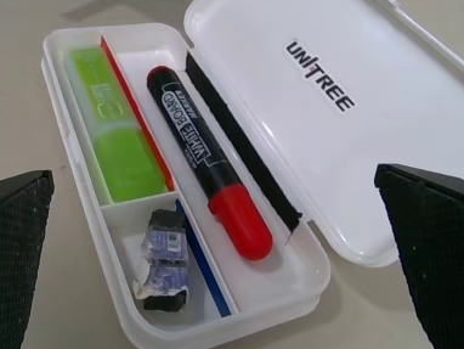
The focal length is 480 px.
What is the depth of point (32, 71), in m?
0.300
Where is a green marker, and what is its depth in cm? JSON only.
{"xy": [120, 147], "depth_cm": 24.3}
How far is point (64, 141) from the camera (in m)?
0.256
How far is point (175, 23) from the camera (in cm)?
36.1
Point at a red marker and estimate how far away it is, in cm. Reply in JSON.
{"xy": [231, 203], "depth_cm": 22.7}
